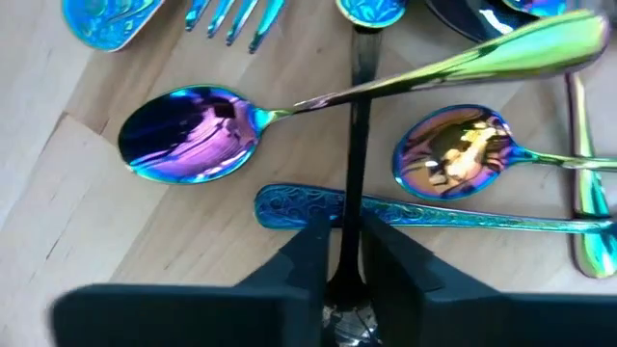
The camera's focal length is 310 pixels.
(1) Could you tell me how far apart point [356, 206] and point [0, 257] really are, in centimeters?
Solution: 13.4 centimeters
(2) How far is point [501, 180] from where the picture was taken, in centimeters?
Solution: 9.9 centimeters
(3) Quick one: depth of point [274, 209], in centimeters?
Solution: 10.2 centimeters
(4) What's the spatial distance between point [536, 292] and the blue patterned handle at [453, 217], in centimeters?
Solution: 4.4 centimeters
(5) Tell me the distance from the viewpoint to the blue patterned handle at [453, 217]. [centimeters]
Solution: 10.0 centimeters
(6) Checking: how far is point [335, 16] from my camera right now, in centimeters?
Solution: 8.8 centimeters
